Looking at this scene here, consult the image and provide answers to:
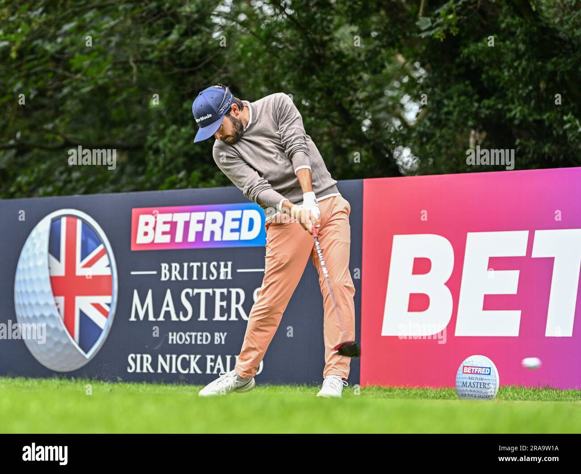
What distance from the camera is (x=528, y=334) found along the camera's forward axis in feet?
40.8

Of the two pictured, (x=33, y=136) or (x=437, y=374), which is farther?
(x=33, y=136)

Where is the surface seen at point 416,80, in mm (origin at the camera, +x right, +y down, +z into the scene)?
(1813, -2261, 23047)

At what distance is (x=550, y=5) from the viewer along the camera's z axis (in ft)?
64.4

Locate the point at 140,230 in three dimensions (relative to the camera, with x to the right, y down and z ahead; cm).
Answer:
(-148, -7, 1580)

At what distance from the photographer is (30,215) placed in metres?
16.8

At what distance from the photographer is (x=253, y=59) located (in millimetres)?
24172

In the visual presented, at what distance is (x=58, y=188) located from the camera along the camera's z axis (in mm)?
28156

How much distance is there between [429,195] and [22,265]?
5.13m

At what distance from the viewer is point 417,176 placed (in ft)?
45.2

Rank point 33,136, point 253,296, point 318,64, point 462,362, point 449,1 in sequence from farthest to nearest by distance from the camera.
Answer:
point 33,136 → point 318,64 → point 449,1 → point 253,296 → point 462,362

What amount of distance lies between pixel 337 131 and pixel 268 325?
540 inches

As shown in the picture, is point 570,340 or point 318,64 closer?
point 570,340

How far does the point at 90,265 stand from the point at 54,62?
11715mm

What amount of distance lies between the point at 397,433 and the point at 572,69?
1320 centimetres

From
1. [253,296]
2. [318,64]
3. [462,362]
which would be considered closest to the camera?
[462,362]

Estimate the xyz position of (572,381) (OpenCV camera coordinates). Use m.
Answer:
(2.13, 1.09, 12.05)

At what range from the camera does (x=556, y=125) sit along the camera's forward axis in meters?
18.9

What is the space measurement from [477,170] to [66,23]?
8532mm

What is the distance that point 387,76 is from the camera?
27656 millimetres

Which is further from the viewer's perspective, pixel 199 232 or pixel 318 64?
pixel 318 64

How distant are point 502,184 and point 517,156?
756cm

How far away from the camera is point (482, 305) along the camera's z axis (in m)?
12.8
